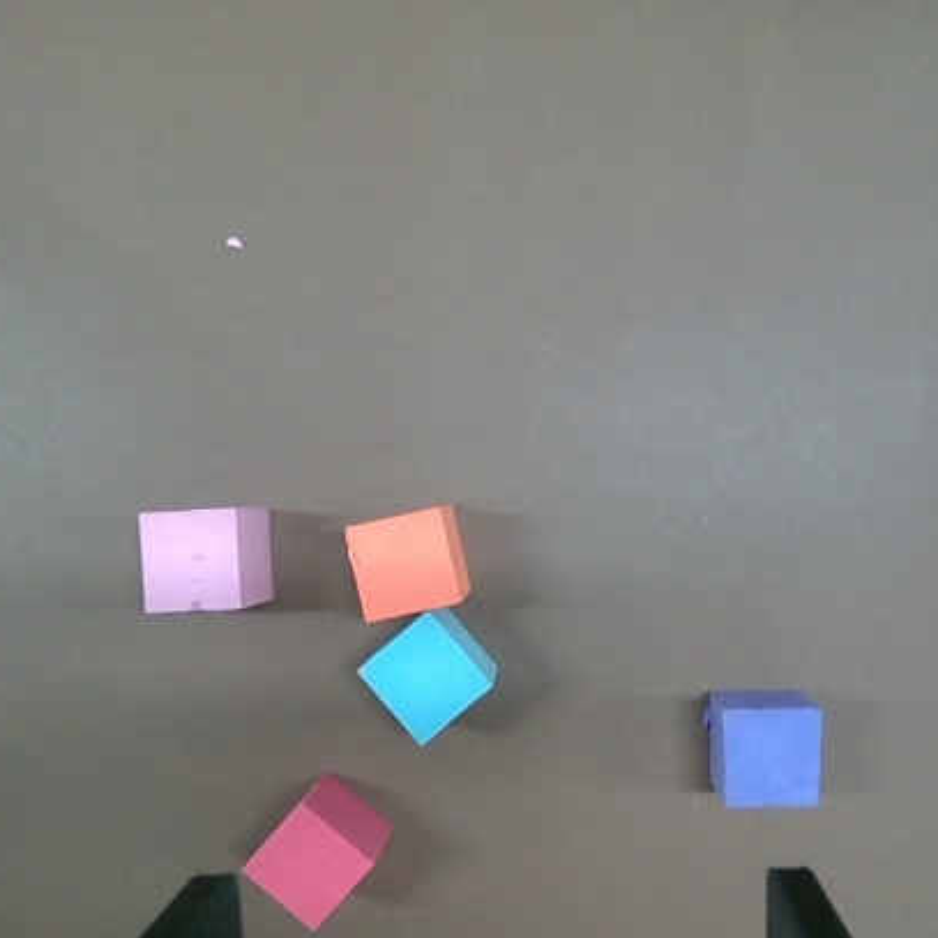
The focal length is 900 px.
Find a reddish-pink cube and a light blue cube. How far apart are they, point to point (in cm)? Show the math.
Reddish-pink cube: pixel (321, 851), depth ≈ 55.1 cm
Light blue cube: pixel (429, 674), depth ≈ 54.3 cm
Offset across the image ≈ 13.1 cm
Depth offset = 55.1 − 54.3 = 0.8 cm
Straight-line distance = √(offset across the image² + depth offset²) = √(13.1² + 0.8²) = 13.1 cm
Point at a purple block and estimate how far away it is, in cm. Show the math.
Location: (203, 558)
Edges: (143, 563), (270, 556)
Size in the image = √((270 − 143)² + (563 − 556)²) = 127 px
Actual size ≈ 7.6 cm
Depth = focal length × actual size ÷ size in the image = 900 × 7.6 ÷ 127 = 53.9 cm
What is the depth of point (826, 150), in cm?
57.0
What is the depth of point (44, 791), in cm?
60.9
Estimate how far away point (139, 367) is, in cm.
59.0
